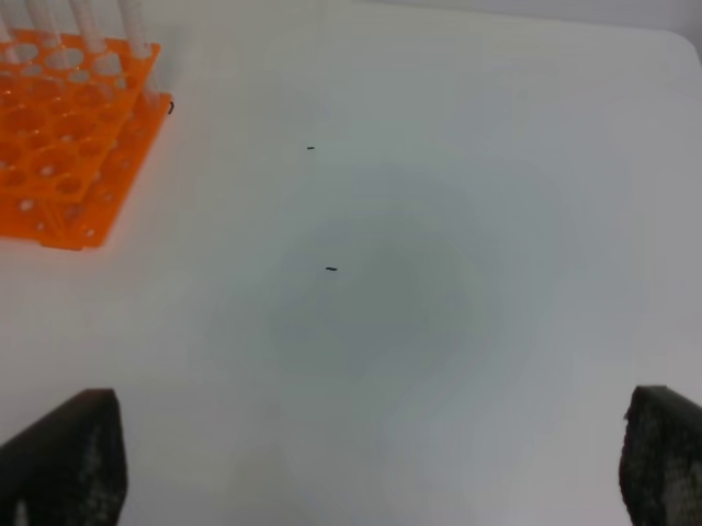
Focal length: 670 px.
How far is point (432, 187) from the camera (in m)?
0.520
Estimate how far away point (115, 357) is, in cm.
41.9
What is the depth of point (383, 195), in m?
0.513
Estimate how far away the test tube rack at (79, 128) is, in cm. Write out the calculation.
Physical span ≈ 14.7 cm
Edges: (85, 48), (85, 247)
Span in pixels = 247 − 48 = 199 px
Distance from the camera = focal length × physical span / span in pixels = 670 × 14.7 / 199 = 49.5 cm
